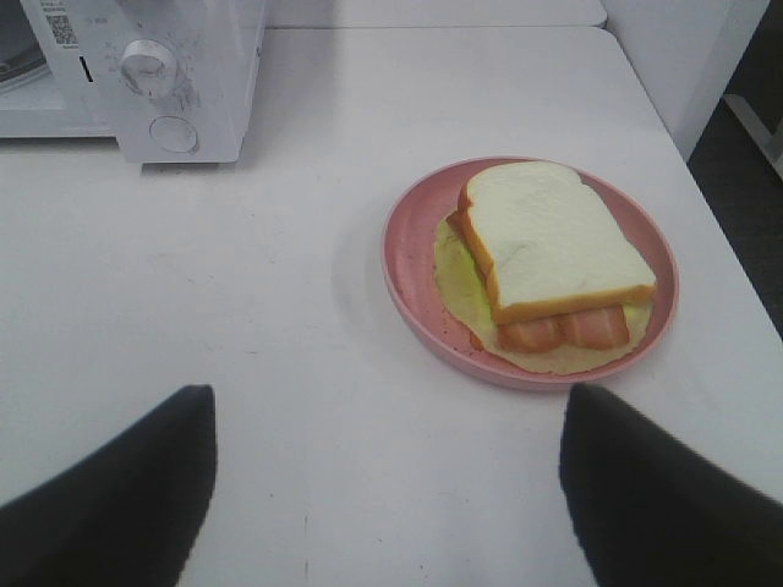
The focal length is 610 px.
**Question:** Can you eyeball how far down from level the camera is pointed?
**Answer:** 52°.

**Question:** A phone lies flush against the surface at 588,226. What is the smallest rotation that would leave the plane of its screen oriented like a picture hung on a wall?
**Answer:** 89°.

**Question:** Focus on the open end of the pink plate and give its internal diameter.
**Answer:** 197 mm.

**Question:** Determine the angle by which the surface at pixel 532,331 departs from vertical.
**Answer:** 52°.

